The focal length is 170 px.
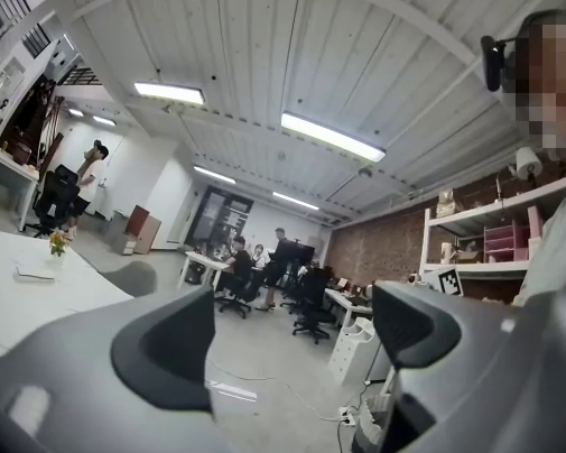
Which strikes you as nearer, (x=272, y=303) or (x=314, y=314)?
(x=314, y=314)

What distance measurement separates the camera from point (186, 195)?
4.90 m

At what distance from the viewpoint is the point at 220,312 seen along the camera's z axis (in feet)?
8.53

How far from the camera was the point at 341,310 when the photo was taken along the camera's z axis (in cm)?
333.8

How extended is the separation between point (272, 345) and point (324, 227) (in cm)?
385.9

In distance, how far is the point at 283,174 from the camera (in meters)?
3.82

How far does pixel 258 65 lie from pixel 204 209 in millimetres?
4370

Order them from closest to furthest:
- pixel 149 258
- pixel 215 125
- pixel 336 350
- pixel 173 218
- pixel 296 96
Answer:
pixel 296 96
pixel 336 350
pixel 215 125
pixel 149 258
pixel 173 218

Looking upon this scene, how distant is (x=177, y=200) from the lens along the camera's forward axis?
4.51m

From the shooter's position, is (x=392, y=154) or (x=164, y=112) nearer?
(x=392, y=154)

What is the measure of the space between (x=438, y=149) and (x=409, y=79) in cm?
108.3

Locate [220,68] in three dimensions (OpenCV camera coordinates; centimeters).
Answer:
(-80.5, -185.6, 145.5)

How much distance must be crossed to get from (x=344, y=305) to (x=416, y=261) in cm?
127.9

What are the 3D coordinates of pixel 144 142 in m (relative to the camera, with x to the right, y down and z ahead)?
(-3.692, -2.040, 3.405)

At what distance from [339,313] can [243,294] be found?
2068 mm

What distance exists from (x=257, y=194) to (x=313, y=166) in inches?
93.05

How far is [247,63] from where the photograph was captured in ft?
4.34

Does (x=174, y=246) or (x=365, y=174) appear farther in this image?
(x=174, y=246)

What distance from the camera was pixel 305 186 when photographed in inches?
161.67

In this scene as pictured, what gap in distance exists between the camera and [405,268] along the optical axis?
7.311 ft

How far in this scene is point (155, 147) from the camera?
3441 millimetres

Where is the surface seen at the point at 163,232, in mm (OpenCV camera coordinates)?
(-3408, 255, 4325)

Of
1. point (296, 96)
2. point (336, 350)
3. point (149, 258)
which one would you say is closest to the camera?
point (296, 96)
